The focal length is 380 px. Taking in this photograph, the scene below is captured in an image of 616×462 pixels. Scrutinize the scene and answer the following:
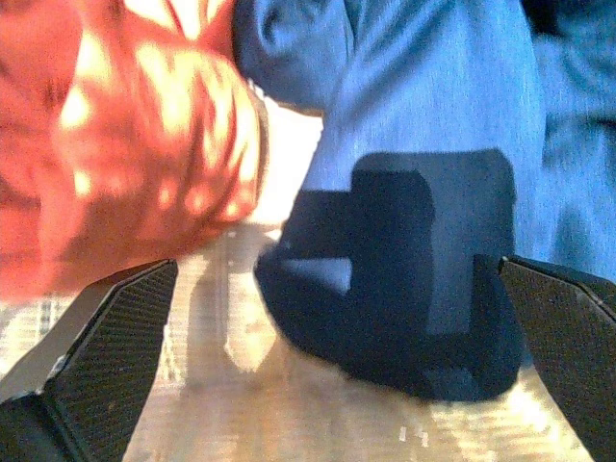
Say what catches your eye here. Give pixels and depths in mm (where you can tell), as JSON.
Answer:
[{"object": "orange-red garment", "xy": [135, 145]}, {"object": "navy garment", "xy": [452, 145], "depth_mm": 120}]

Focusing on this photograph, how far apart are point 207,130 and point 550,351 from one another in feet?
0.387

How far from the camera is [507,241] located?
122 millimetres

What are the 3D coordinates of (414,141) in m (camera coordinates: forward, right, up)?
(0.122, 0.035, 0.029)

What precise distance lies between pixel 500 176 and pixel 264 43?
9.2 centimetres

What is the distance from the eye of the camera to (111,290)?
7.9 cm

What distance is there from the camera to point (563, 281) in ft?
0.261

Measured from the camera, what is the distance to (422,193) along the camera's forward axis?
12.3 centimetres

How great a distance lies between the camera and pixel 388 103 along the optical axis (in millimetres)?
121

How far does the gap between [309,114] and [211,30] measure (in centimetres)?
4.8

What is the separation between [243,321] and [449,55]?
0.122 metres

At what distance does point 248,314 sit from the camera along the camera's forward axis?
15.5 cm

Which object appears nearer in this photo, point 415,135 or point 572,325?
point 572,325

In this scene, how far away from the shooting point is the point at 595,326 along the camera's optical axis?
71mm

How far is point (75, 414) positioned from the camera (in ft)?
0.198

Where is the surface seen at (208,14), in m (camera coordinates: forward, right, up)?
(0.132, -0.035, 0.076)

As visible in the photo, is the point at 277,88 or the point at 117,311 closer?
the point at 117,311

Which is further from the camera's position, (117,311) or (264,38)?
(264,38)
